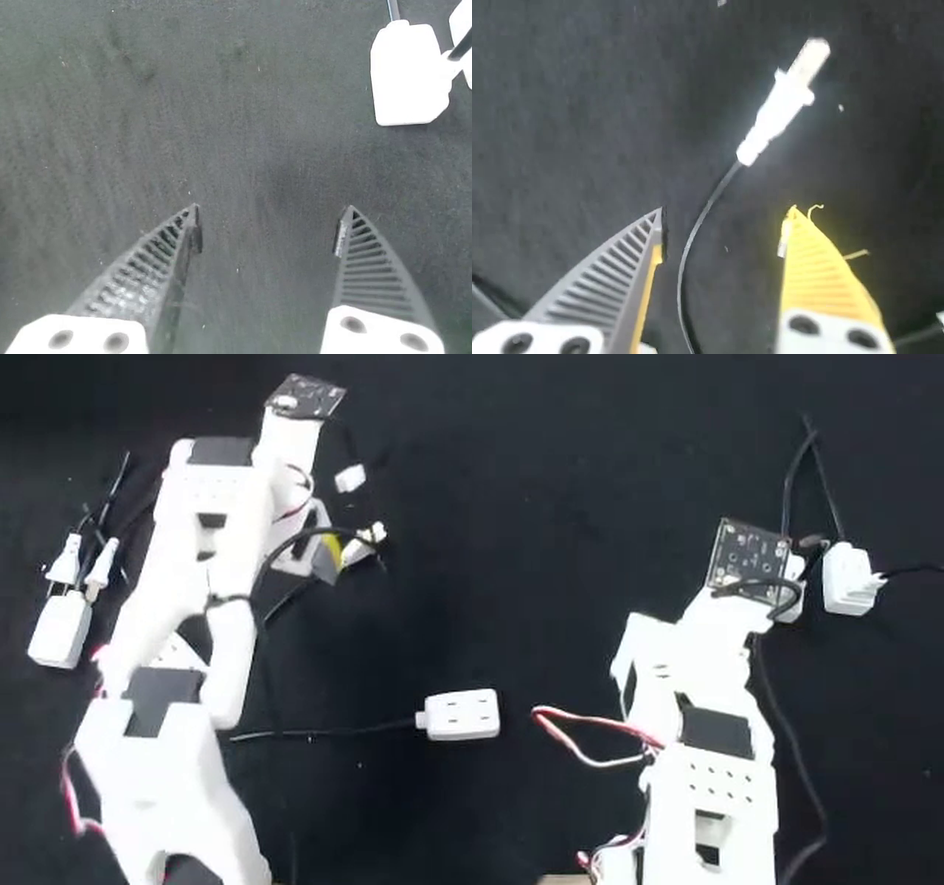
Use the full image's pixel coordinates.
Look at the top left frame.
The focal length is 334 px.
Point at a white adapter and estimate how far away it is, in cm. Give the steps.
Position in the image: (409, 70)
Edge pixels: (416, 25), (416, 123)
Apparent size = 123 − 25 = 98 px
Real size ≈ 4.9 cm
Distance = focal length × real size ÷ apparent size = 334 × 4.9 ÷ 98 = 16.7 cm
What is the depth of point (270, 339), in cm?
16.1
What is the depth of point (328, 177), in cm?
17.8
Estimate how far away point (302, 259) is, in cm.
16.9
